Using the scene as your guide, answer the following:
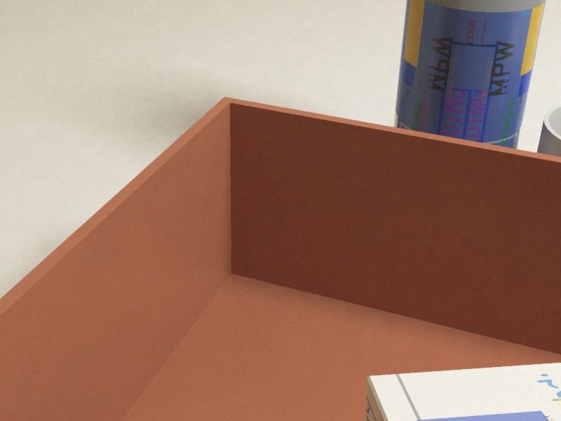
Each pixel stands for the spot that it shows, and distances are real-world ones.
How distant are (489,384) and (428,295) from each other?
0.23 metres

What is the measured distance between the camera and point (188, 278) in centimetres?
45.9

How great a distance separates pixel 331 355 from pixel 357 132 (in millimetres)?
124

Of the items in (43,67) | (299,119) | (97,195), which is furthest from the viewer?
(43,67)

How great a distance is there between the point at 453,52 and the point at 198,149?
184 mm

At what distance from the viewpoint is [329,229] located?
481 mm

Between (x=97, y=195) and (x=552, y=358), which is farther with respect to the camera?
(x=97, y=195)

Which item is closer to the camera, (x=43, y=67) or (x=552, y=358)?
(x=552, y=358)

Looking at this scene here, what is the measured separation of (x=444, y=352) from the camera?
46.5 centimetres

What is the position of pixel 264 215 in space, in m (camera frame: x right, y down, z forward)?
(-0.009, 0.003, 0.493)

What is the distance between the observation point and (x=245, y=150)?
1.560 ft

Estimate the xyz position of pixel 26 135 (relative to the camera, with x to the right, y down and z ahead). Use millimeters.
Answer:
(-211, -63, 690)

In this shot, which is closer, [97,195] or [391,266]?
[391,266]

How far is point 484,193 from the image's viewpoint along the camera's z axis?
43.5cm

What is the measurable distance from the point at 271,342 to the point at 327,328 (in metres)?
0.04

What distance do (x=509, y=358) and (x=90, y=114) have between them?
16.90 inches

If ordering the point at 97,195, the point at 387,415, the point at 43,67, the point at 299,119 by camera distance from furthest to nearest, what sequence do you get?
the point at 43,67
the point at 97,195
the point at 299,119
the point at 387,415

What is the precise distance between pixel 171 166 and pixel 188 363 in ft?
0.37

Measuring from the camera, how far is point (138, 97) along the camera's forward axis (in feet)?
2.50

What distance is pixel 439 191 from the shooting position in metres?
0.44

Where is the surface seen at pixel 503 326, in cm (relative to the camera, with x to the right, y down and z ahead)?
(12.6, 6.6, 47.0)

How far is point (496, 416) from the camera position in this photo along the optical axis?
234 mm

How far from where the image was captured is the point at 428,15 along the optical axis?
1.703ft
